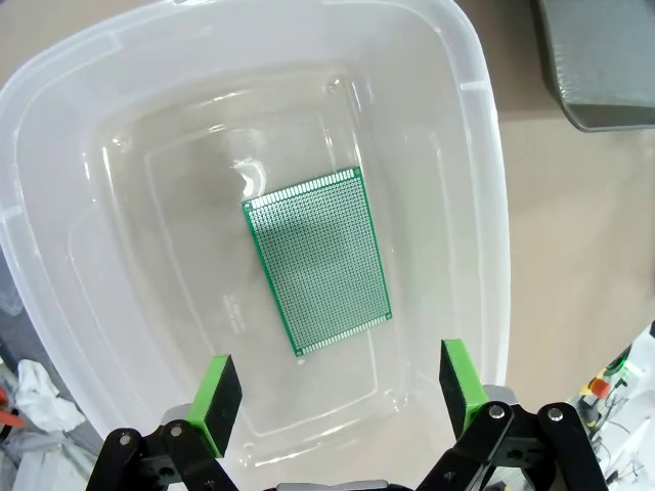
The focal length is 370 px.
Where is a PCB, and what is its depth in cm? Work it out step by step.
Location: (317, 261)
Edge pixels: (268, 280), (375, 243)
Apparent size = √((375 - 268)² + (280 - 243)²) = 113 px
Physical size ≈ 8.0 cm
Distance = focal length × physical size / apparent size = 370 × 8.0 / 113 = 26.2 cm
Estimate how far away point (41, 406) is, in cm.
128.4
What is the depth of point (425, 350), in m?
0.290
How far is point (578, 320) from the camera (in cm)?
38.9
